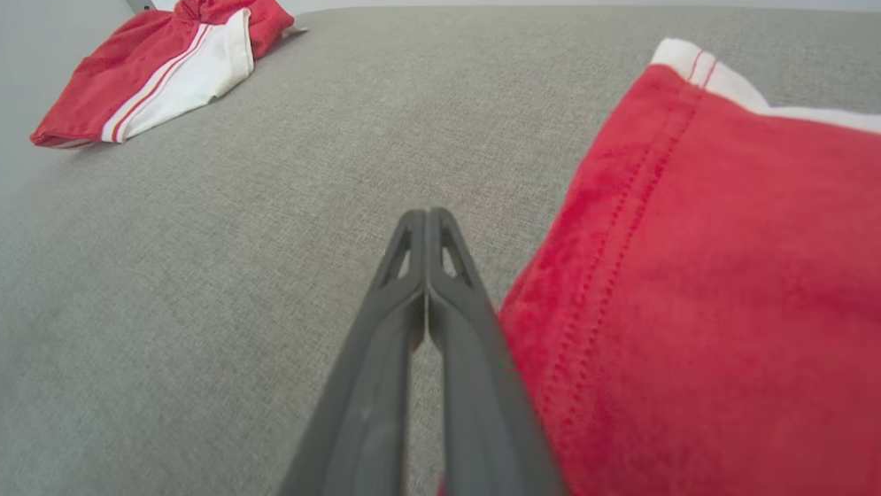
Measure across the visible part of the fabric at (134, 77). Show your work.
True size ≈ 22.5 cm
Edge pixels: (40, 124), (279, 5)
Size in pixels = √((279 − 40)² + (124 − 5)²) = 267 px
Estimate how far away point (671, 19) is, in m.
0.271
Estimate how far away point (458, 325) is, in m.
0.075
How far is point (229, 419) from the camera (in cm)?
15.3
